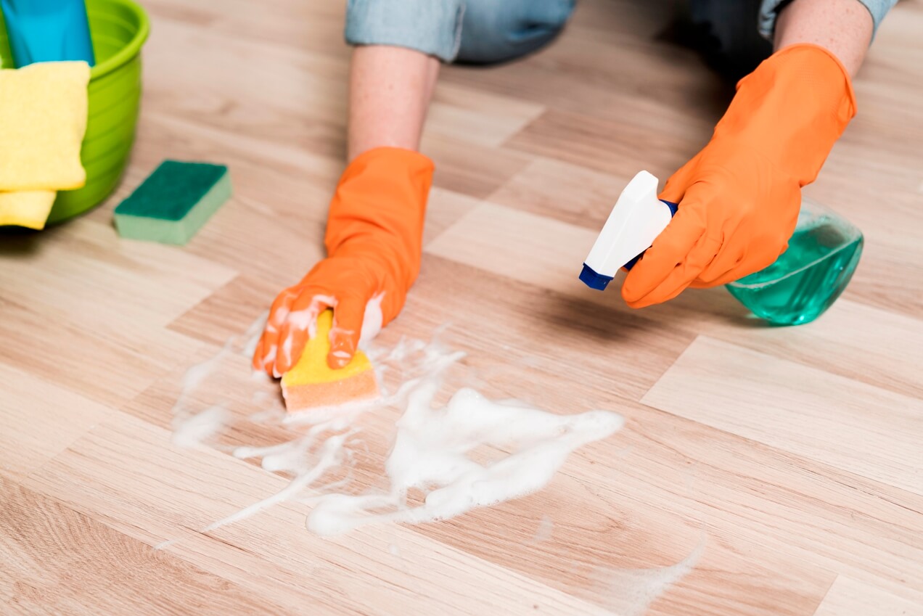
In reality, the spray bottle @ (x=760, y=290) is 0.10m wide.
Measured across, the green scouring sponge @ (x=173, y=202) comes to 0.07m.
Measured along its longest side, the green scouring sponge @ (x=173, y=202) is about 0.12m.
